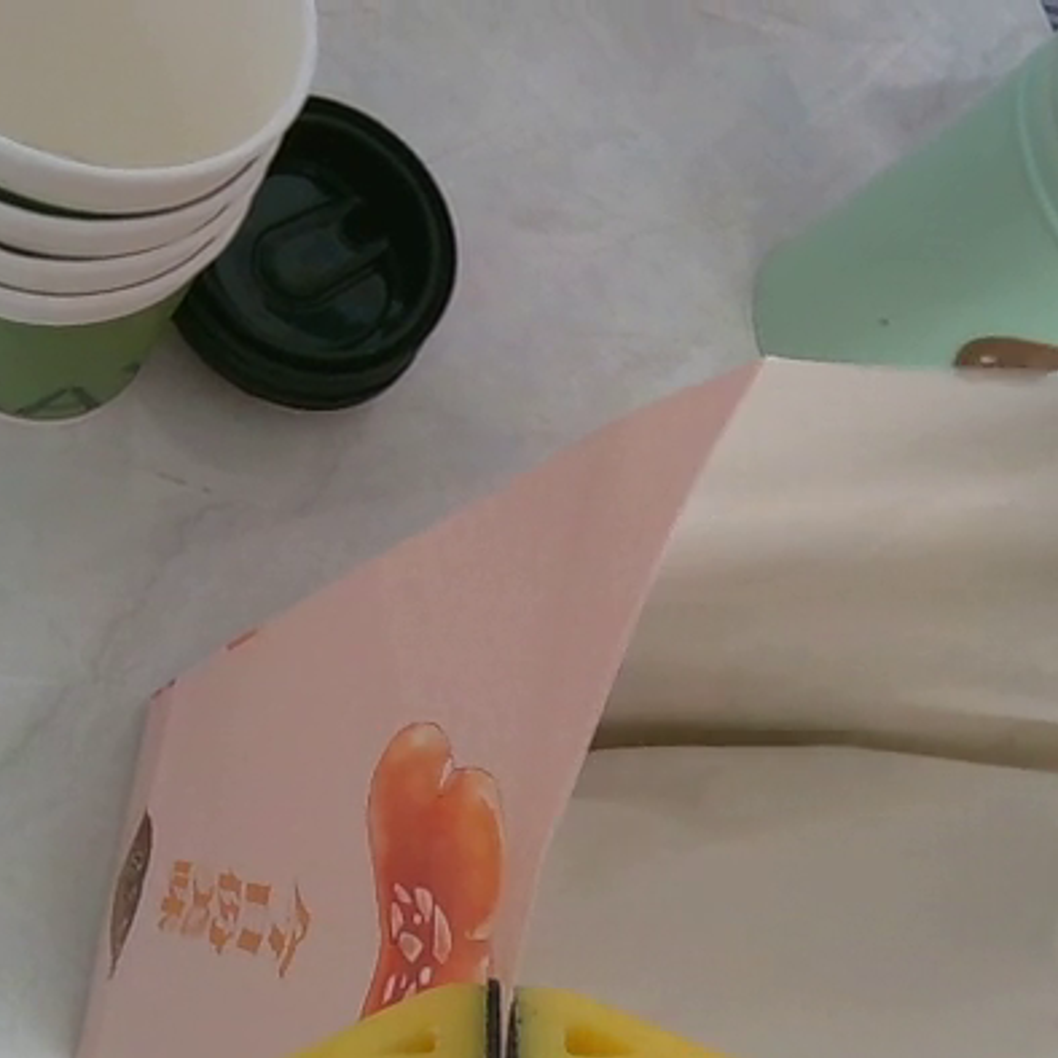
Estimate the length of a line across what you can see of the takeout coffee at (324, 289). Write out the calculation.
Real size ≈ 9.4 cm
Endpoints: (257, 397), (411, 151)
Size in the image = sqrt((411 - 257)^2 + (397 - 151)^2) = 290 px
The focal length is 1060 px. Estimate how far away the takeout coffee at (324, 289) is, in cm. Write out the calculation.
Distance from the camera = focal length * real size / size in the image = 1060 * 9.4 / 290 = 34.4 cm
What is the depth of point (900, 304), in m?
0.405
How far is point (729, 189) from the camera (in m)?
0.476
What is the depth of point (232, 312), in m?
0.314
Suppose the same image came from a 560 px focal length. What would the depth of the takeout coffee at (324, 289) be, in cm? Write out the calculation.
Distance from the camera = focal length * real size / size in the image = 560 * 9.4 / 290 = 18.2 cm
